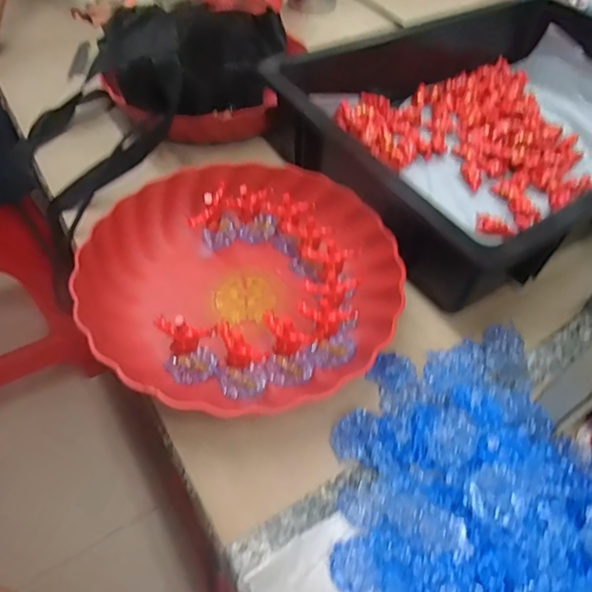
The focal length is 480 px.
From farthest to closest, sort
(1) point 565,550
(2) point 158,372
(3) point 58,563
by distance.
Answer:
(3) point 58,563
(2) point 158,372
(1) point 565,550

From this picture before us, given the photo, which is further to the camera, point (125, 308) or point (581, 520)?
point (125, 308)

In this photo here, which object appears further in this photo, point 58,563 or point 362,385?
point 58,563

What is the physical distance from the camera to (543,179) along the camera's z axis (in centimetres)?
50.4

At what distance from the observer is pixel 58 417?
3.502ft

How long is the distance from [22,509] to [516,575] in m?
1.02

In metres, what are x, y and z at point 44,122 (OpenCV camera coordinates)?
(-0.275, -0.190, 0.529)

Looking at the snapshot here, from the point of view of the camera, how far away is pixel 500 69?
2.091ft

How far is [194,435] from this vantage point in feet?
1.09

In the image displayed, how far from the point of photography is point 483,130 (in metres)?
0.55

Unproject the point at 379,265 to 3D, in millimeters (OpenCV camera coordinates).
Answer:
(69, -25, 399)

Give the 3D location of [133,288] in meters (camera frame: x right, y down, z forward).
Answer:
(-0.132, -0.006, 0.393)

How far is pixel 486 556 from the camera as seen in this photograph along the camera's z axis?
26.5cm

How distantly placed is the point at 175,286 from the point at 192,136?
0.593ft

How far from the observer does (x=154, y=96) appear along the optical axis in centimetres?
44.3

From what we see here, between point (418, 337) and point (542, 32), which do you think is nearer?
point (418, 337)

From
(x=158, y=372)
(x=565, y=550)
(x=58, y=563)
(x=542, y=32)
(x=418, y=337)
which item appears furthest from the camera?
(x=58, y=563)

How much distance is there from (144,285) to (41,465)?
0.83 metres

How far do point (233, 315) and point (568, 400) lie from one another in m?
0.24

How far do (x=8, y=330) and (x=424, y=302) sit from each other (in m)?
1.24

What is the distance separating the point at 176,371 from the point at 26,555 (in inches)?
32.97

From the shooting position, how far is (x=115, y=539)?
94.6cm

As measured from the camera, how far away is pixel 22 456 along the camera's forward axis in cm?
103.1
